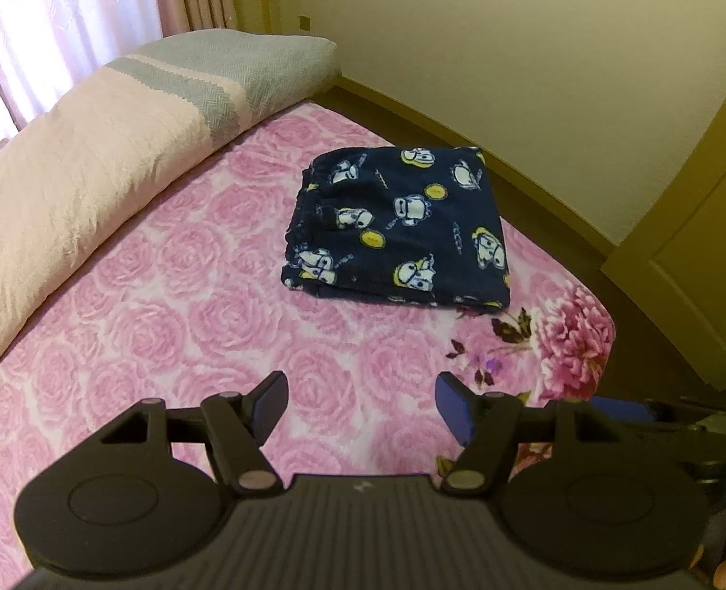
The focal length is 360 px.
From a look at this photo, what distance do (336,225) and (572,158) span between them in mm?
1168

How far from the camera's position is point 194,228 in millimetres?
569

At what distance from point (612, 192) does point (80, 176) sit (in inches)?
64.62

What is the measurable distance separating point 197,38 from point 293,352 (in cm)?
95.3

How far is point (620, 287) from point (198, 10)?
229.9 cm

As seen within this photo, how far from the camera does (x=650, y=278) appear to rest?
3.445 feet

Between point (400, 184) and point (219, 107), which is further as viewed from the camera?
point (219, 107)

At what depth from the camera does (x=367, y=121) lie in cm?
160.5

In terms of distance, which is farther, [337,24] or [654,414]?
[337,24]

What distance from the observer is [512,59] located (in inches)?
40.61

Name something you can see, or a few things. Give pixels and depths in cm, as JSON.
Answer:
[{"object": "pink rose-patterned blanket", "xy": [178, 284], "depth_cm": 51.5}]

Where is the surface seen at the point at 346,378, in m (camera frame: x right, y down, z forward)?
(-0.022, 0.107, 0.453)

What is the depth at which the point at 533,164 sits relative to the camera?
131.0 cm

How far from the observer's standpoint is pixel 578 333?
0.483 m

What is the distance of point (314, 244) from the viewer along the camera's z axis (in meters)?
0.486

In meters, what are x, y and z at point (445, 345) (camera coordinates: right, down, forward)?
(0.112, 0.069, 0.474)

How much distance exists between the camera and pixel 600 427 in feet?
0.236

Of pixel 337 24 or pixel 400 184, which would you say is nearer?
pixel 400 184
